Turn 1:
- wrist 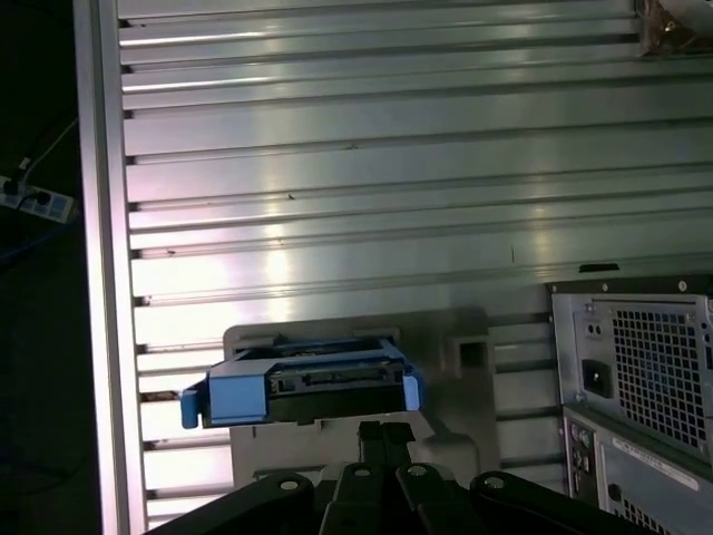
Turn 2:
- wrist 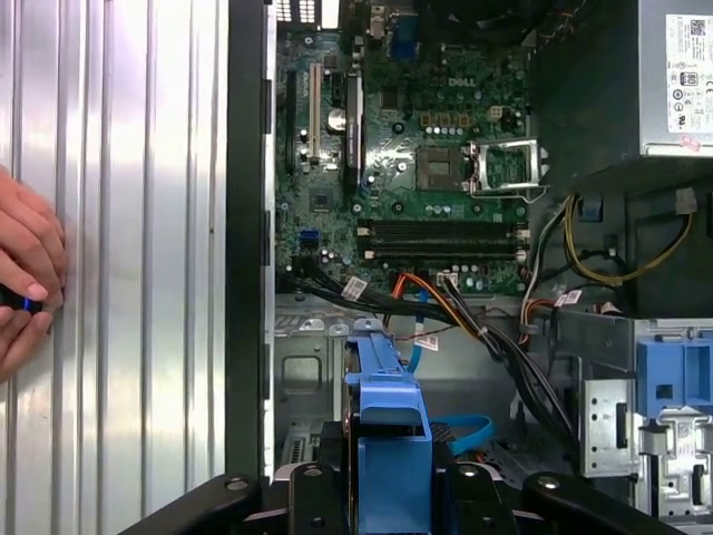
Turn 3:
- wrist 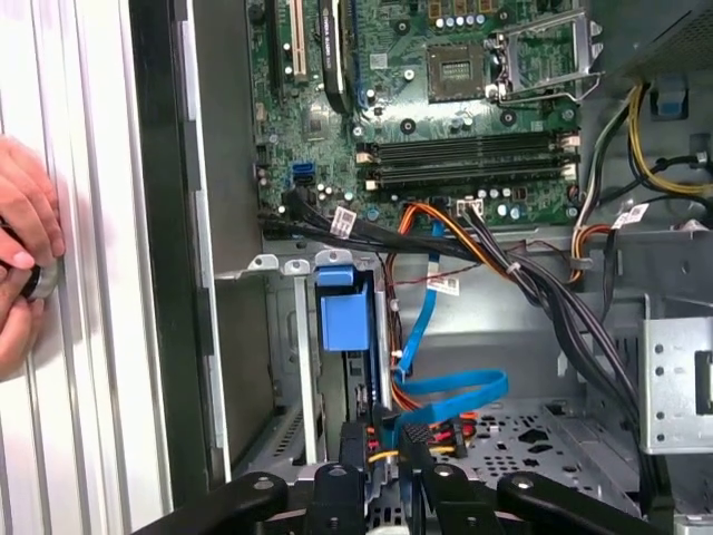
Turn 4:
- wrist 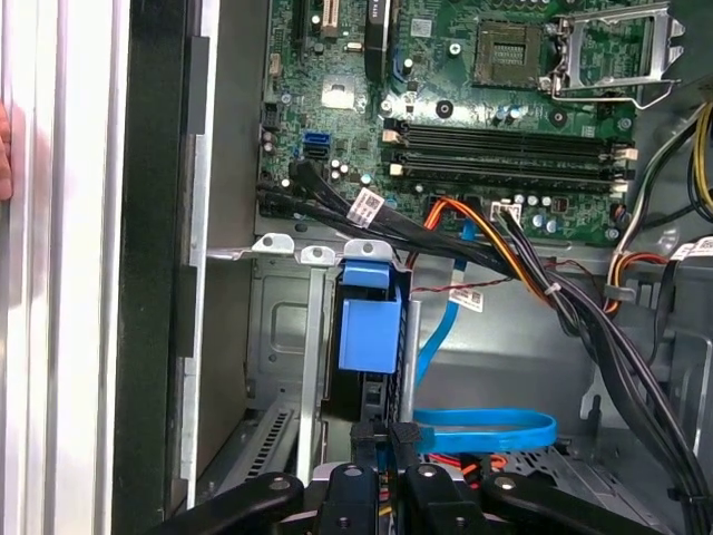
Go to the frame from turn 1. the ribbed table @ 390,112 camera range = 38.1 centimeters
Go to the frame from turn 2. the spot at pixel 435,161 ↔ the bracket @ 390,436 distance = 33.0 centimeters
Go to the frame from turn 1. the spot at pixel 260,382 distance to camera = 21.0 centimeters
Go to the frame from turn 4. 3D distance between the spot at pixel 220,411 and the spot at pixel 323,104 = 20.3 centimeters
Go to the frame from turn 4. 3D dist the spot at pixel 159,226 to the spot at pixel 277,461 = 15.0 centimeters
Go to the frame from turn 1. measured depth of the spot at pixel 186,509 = 36.0 centimeters
